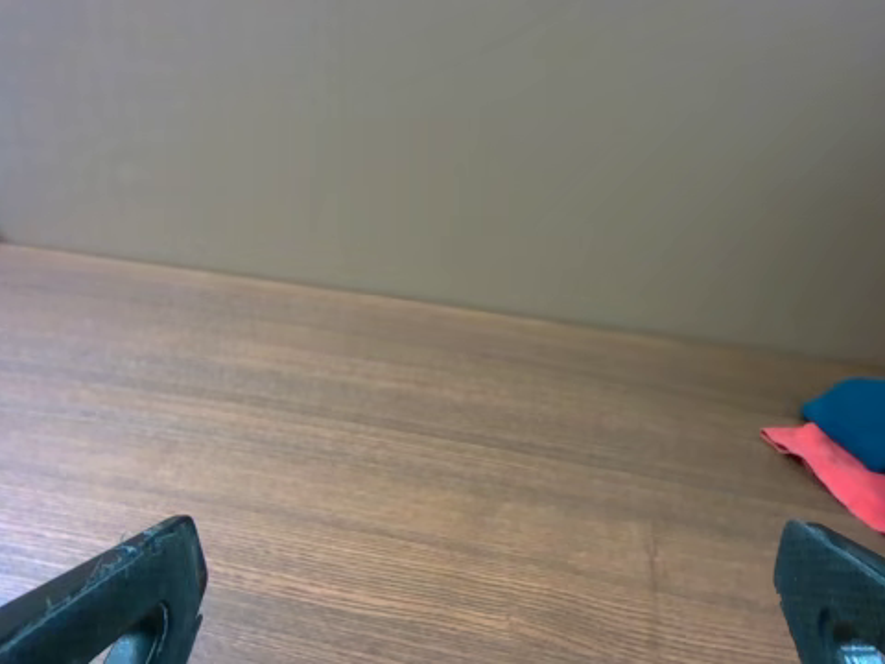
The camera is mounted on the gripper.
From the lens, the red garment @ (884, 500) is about 39.6 centimetres away.
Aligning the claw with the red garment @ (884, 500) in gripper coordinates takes 25.2 centimetres to the right and 19.7 centimetres down.
